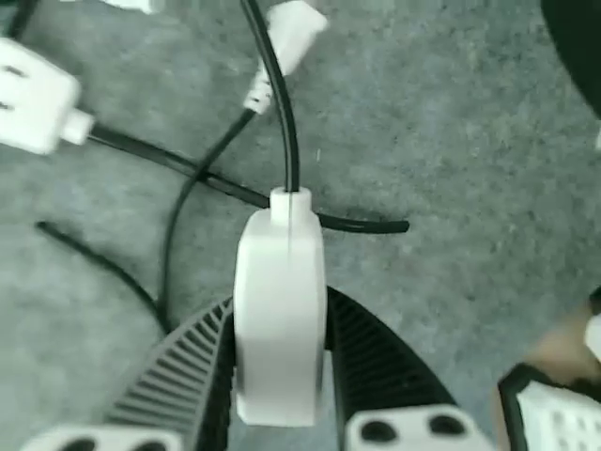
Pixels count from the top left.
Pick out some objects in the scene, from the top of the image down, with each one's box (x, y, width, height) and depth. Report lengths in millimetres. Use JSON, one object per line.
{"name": "white connector with black cable", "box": [244, 0, 84, 114], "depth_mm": 148}
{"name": "white connector with black cable", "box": [0, 38, 94, 117], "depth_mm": 144}
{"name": "white connector with black cable", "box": [234, 188, 93, 239], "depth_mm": 107}
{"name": "white power socket", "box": [516, 381, 85, 70], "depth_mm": 167}

